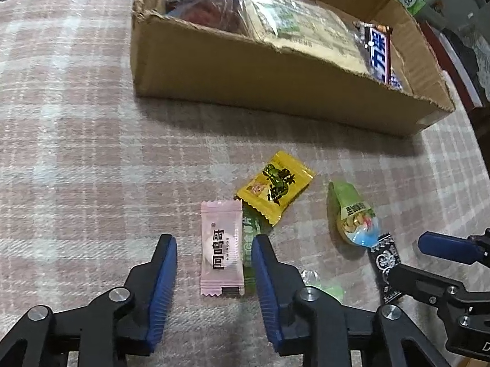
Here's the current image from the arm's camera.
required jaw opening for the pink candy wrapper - 0.019 m.
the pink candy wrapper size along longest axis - 0.048 m.
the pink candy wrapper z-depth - 0.130 m.
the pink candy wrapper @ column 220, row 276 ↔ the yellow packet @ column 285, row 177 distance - 0.067 m.
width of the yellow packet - 0.024 m.
